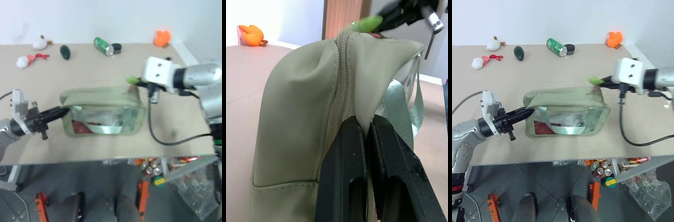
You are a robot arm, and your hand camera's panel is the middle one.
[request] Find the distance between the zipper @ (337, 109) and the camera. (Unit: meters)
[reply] 0.101 meters
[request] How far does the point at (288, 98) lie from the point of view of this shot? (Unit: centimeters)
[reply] 9.8 centimeters
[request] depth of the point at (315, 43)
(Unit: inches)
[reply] 4.4 inches
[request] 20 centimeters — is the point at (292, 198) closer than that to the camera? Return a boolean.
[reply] True
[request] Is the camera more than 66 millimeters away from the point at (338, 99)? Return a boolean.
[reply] True
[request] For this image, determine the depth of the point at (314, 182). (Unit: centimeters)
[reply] 10.6 centimeters
